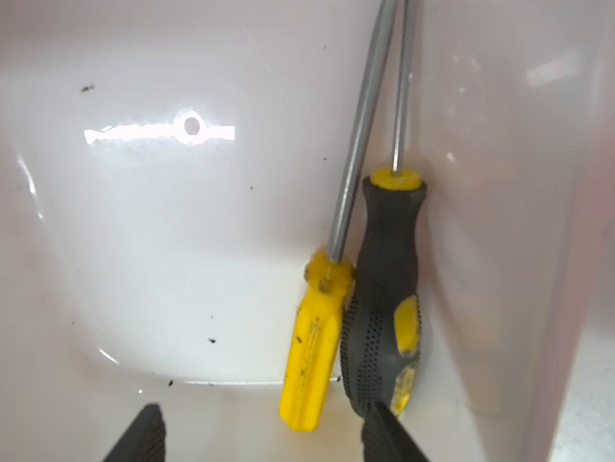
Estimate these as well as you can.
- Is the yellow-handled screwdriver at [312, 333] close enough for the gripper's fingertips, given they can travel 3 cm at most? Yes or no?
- no
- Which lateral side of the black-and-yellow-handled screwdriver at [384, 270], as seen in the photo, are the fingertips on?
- left
